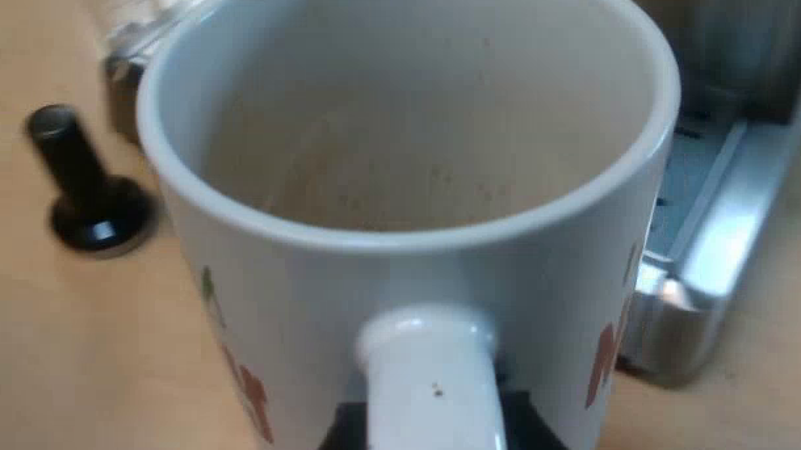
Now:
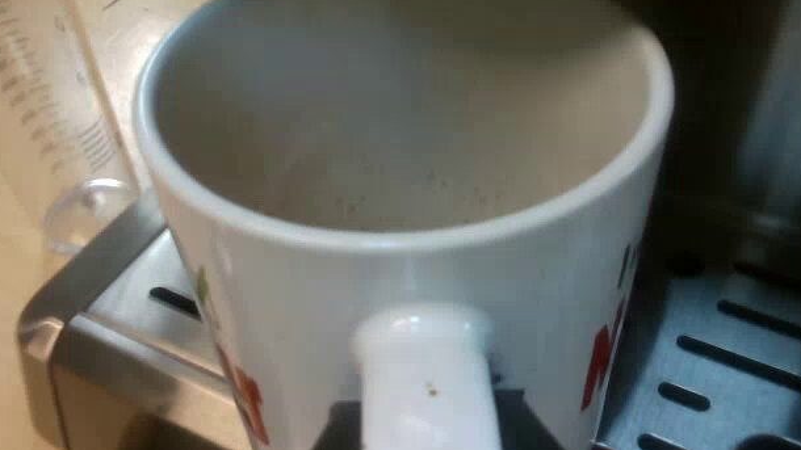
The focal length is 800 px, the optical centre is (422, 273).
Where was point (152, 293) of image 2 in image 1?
hidden
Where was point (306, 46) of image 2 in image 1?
out of view
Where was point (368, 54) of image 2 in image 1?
out of view
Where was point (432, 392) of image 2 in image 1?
moved
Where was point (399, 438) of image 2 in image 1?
moved
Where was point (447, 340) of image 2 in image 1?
moved
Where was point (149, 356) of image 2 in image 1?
hidden
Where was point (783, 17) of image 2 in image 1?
out of view
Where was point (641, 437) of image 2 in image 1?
hidden
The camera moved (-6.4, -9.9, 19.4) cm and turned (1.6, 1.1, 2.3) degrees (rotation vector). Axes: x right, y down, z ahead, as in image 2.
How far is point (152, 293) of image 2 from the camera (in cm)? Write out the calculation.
Match in image 1: hidden, so can't triangulate
Depth ≈ 22.3 cm
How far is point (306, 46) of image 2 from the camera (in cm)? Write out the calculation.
Match in image 1: out of view, so can't triangulate
Depth ≈ 15.5 cm
